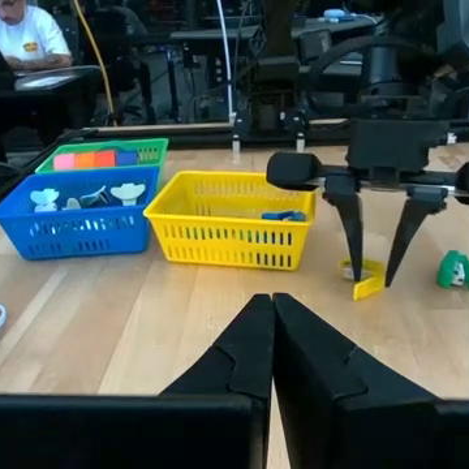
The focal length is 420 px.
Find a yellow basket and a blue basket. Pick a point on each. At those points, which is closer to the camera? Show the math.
Yellow basket: at (192, 219), depth ≈ 36.7 cm
Blue basket: at (102, 229), depth ≈ 40.7 cm
Comparison: 36.7 < 40.7
Closer: yellow basket
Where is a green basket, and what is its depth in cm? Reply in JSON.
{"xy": [149, 147], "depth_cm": 58.6}
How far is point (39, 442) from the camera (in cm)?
3.6
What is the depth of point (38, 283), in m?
0.389
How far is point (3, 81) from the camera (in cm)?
202.7
